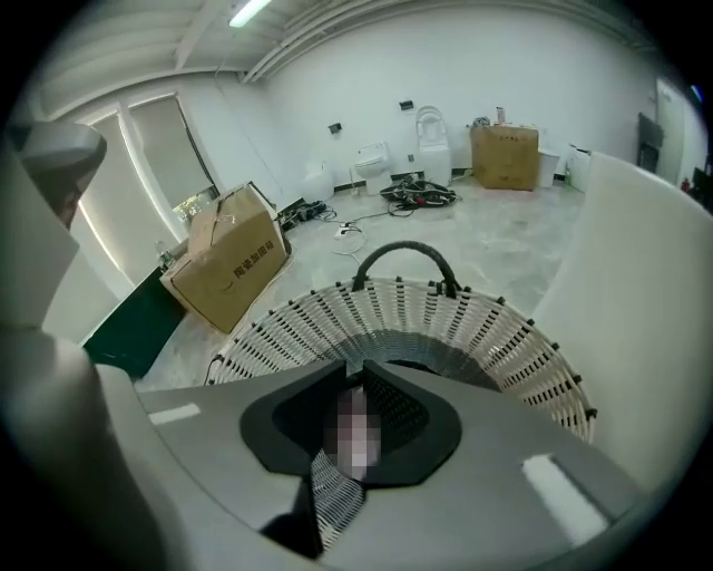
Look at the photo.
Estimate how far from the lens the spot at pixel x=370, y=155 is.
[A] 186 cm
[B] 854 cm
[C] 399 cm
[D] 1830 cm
[A]
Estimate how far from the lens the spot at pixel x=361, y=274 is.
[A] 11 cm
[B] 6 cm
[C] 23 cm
[C]
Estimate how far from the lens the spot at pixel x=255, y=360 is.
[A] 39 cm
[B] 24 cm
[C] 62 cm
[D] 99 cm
[B]
